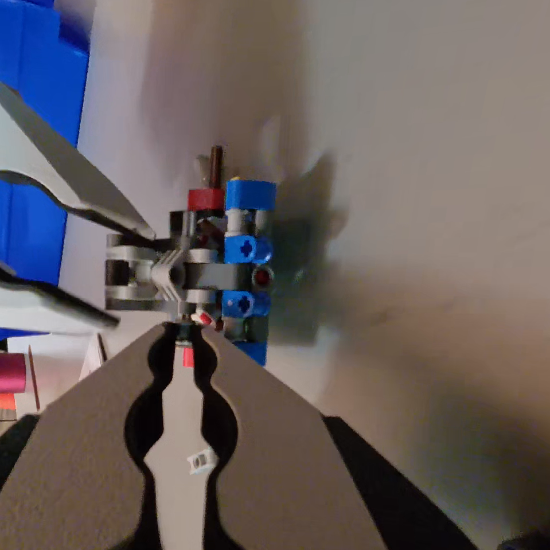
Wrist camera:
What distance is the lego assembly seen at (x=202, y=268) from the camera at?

About 14.2 cm

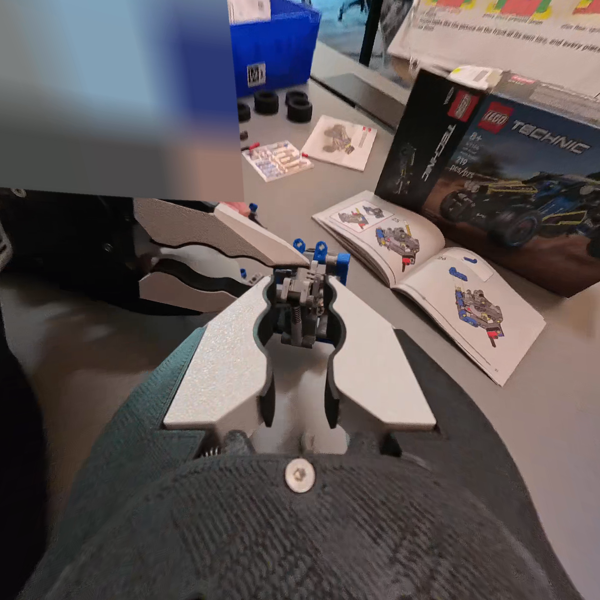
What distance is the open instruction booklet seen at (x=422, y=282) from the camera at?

About 26.7 cm

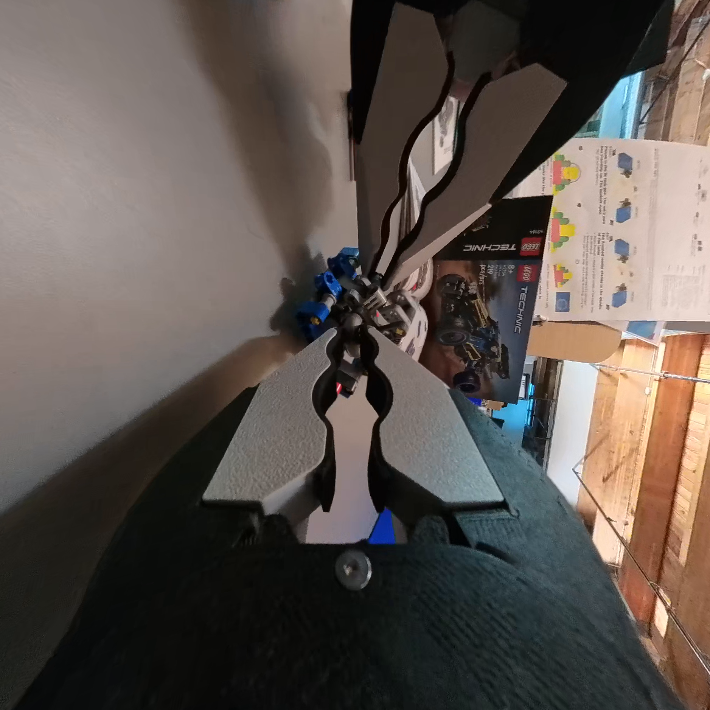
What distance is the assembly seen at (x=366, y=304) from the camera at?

About 15.2 cm

